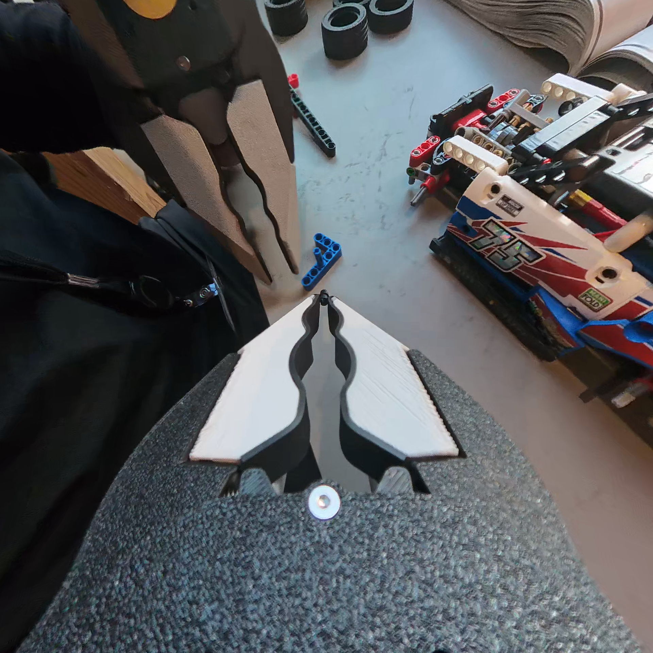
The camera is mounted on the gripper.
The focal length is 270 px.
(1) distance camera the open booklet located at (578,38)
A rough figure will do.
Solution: Roughly 0.20m.
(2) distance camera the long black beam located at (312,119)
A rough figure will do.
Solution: Roughly 0.24m.
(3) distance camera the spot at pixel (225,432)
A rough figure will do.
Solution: Roughly 0.07m.
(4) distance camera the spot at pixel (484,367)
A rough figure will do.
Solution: Roughly 0.16m.
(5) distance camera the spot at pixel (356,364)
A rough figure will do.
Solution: Roughly 0.09m.
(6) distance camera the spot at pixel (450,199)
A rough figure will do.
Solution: Roughly 0.20m.
